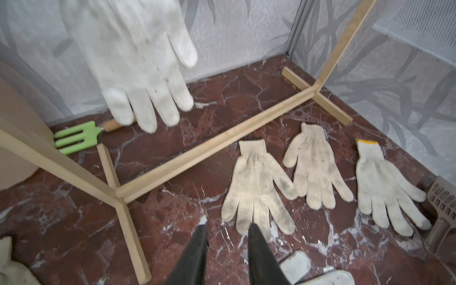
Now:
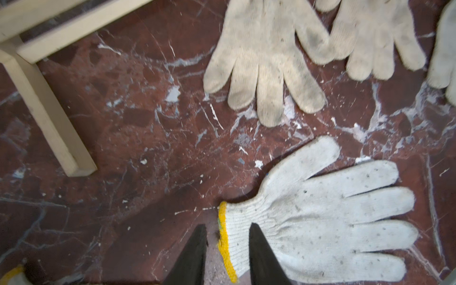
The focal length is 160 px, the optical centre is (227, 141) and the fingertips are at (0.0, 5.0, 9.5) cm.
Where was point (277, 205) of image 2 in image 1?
out of view
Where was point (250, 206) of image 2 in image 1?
out of view
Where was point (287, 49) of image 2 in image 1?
[269, 191]
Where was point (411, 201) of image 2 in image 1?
out of view
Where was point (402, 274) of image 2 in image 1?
out of view
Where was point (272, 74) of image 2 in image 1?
[261, 208]
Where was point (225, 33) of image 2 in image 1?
[233, 182]
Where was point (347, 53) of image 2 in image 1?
[304, 193]
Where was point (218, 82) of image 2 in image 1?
[230, 214]
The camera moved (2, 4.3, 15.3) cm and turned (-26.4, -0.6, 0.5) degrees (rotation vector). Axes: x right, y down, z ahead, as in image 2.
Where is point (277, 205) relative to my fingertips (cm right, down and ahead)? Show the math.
In image 1: out of view, so can't triangulate
Depth ≈ 17.2 cm
Right of the camera ≈ 5.4 cm
Down from the camera ≈ 6.4 cm
From the fingertips = (right, down, depth) − fingertips = (5.4, 6.4, 17.2) − (0.0, 5.0, 9.5) = (5.4, 1.4, 7.7) cm
Is that point where the fingertips would close? no
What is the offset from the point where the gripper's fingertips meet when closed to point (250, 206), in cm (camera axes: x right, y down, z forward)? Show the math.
In image 1: out of view, so can't triangulate
Depth ≈ 16.6 cm
Right of the camera ≈ 2.4 cm
Down from the camera ≈ 6.3 cm
From the fingertips = (right, down, depth) − fingertips = (2.4, 6.3, 16.6) − (0.0, 5.0, 9.5) = (2.4, 1.3, 7.1) cm
Is that point where the fingertips would close? no
